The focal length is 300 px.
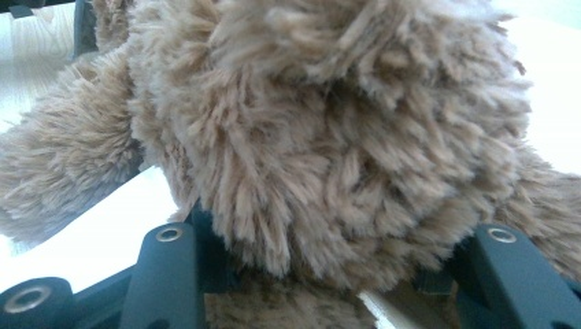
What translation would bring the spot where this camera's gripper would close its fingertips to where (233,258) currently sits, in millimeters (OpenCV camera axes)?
(-23, 15, -38)

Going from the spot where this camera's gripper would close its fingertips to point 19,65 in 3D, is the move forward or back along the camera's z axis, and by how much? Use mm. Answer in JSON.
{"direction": "forward", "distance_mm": 157}

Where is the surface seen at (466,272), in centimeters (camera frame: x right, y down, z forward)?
(4.1, 2.5, 6.9)

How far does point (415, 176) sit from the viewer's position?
2.44 inches

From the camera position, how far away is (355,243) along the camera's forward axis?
6.7 cm

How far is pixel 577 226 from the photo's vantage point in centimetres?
8.3

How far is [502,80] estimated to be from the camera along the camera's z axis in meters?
0.063

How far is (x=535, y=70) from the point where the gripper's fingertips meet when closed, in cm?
28.3

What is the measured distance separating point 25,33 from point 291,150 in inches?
15.90

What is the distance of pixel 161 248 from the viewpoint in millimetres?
66

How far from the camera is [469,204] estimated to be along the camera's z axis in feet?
0.219

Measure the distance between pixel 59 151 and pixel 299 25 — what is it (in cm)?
12.1

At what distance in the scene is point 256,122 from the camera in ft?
0.221

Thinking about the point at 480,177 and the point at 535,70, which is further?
the point at 535,70

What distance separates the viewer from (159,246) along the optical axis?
0.220 ft

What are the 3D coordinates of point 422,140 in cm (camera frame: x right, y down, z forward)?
(2.8, -0.5, 6.1)

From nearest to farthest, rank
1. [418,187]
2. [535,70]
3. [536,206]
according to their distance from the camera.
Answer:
[418,187], [536,206], [535,70]

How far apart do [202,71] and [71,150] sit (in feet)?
0.305

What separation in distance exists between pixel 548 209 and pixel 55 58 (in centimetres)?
37.3

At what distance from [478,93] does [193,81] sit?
63mm

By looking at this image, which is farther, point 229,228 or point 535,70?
point 535,70

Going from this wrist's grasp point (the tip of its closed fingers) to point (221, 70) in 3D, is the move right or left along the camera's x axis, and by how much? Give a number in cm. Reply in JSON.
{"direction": "left", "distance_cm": 2.5}

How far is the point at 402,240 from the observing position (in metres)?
0.067

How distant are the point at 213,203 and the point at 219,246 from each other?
0.46 inches

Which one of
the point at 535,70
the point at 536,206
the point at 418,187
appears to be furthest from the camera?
the point at 535,70

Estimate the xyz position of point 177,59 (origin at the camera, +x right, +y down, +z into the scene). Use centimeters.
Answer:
(-2.7, -2.6, 7.2)

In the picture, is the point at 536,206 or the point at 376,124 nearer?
the point at 376,124
